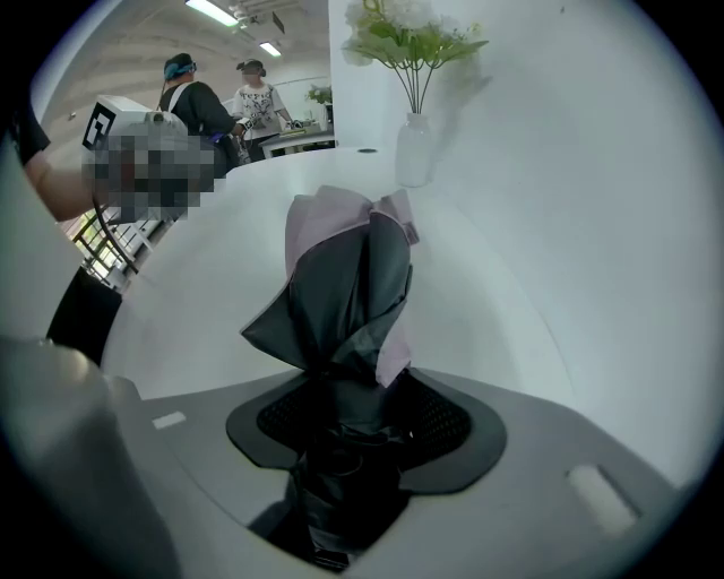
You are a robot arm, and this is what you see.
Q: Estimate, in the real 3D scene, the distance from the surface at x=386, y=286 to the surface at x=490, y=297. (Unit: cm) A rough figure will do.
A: 12cm
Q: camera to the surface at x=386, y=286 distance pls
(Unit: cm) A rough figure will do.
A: 10cm
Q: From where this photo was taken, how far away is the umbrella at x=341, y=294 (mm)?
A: 94mm
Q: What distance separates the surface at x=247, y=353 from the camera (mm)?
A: 117mm
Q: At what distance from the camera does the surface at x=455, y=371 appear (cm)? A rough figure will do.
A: 11cm
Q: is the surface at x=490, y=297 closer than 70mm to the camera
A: No
